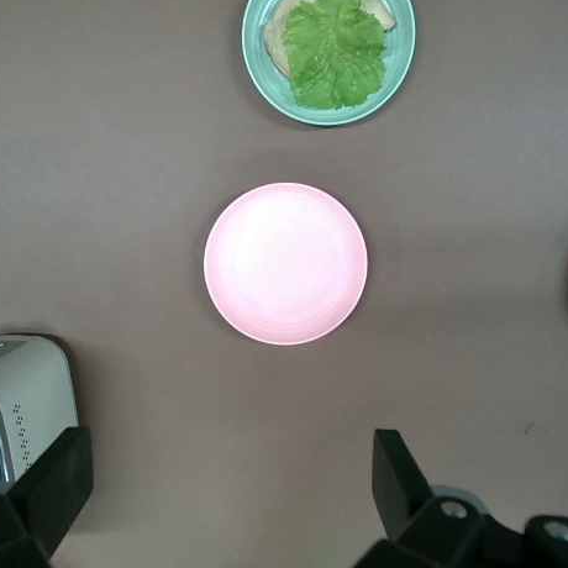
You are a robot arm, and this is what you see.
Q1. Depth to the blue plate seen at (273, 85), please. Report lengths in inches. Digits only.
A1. 22.3

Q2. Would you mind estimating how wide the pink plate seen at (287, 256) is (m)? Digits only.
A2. 0.201

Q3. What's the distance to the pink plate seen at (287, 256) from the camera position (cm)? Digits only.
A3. 60.6

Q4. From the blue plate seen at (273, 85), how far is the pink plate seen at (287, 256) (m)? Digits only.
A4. 0.205

